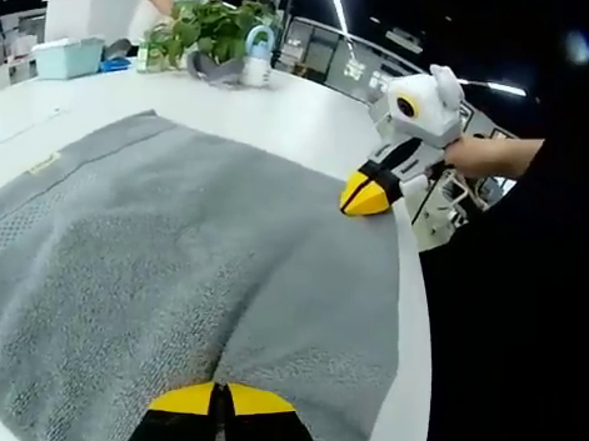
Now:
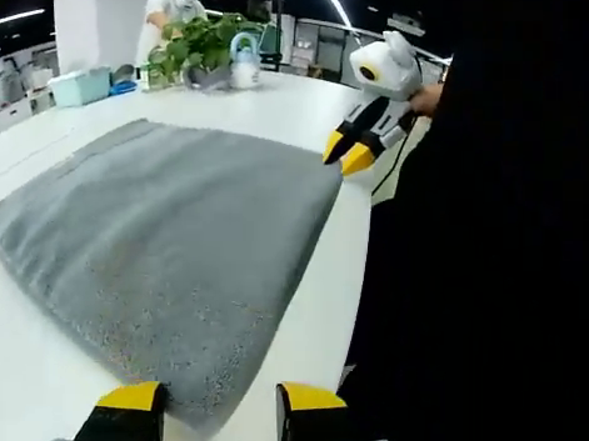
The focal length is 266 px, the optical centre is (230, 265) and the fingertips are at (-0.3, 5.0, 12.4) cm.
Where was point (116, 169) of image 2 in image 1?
[122, 189]
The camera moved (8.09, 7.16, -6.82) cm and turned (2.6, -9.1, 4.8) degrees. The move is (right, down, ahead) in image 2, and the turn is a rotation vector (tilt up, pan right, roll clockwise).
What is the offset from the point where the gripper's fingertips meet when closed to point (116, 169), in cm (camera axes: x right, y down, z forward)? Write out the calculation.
Match in image 1: (122, 189)
Lens distortion: too large to triangulate
Depth by eye ≈ 28.4 cm
Right of the camera ≈ -13.6 cm
Down from the camera ≈ -11.5 cm
Offset = (right, down, depth) - fingertips = (-13.6, -11.5, 28.4) - (-0.3, 5.0, 12.4) = (-13.3, -16.5, 16.0) cm
Would closing now pinch that exact spot? no
